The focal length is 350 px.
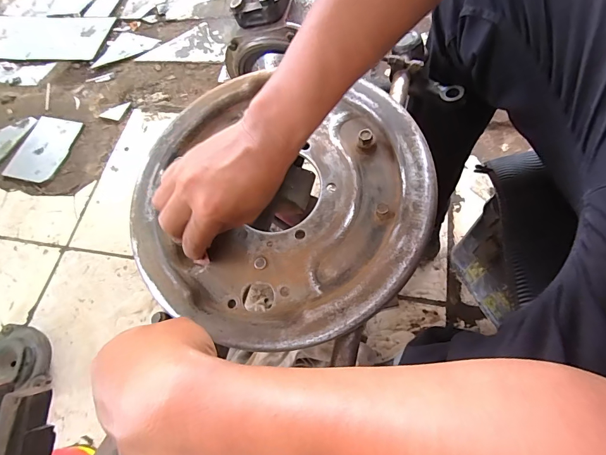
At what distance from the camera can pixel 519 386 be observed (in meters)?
0.145

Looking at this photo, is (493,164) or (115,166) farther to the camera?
(115,166)

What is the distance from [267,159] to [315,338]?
0.153 meters

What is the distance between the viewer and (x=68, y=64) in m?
1.008

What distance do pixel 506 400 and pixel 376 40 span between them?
249 mm

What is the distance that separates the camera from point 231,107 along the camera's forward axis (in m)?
0.405

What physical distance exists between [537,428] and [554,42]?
39.3 cm

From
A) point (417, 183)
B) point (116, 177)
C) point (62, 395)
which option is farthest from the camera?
point (116, 177)

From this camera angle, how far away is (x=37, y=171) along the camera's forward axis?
83.8 cm

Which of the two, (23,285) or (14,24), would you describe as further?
(14,24)

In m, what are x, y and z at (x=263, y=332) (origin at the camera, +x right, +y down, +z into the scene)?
(-0.034, 0.089, 0.299)

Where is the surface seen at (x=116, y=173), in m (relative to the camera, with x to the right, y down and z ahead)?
(-0.440, -0.129, 0.831)

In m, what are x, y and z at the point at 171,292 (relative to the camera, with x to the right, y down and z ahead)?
(-0.121, 0.060, 0.325)

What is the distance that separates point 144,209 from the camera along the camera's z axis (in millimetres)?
361

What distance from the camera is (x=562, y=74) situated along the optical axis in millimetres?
364

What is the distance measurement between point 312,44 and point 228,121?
172mm

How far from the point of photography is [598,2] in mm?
350

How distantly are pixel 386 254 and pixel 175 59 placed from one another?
0.949m

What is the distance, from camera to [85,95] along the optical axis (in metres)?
0.955

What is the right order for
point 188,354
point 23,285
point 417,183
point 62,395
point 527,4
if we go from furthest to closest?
point 23,285 → point 62,395 → point 527,4 → point 417,183 → point 188,354

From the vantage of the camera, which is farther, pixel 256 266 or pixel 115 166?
pixel 115 166

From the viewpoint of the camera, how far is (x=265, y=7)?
1.390 ft

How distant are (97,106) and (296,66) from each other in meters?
0.884
